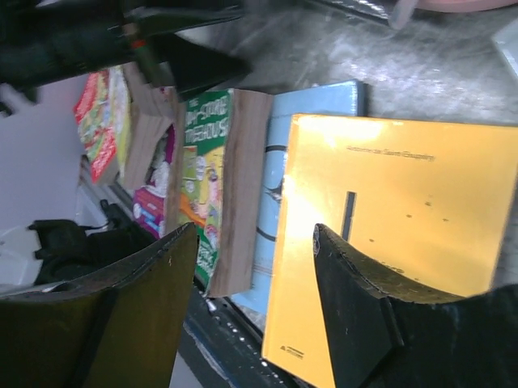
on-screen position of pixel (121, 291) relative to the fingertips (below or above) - Below.
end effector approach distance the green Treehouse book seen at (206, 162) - 6.0in.
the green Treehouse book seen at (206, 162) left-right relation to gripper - Left.
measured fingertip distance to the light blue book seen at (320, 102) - 5.9in.
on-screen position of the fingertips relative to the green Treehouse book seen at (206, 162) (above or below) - Below.
